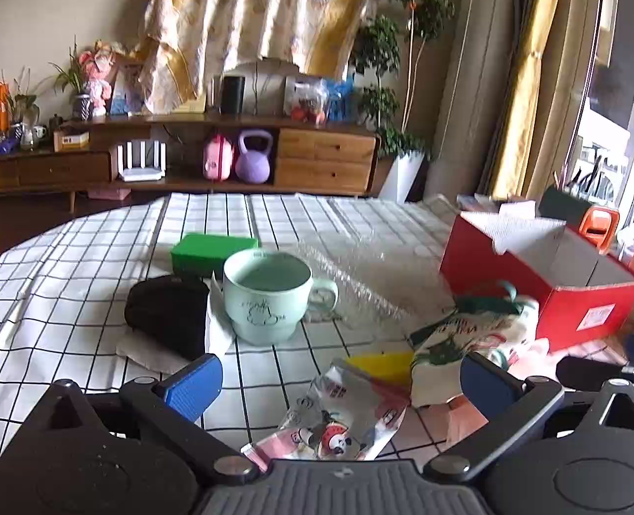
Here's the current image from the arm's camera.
foreground pick, pixel (71, 148) vs pixel (534, 317): Pixel (534, 317).
pixel (49, 365) observed depth: 0.29 m.
straight-line distance pixel (534, 317) to pixel (199, 19): 1.91 m.
pixel (388, 26) depth estimate: 1.60 m.
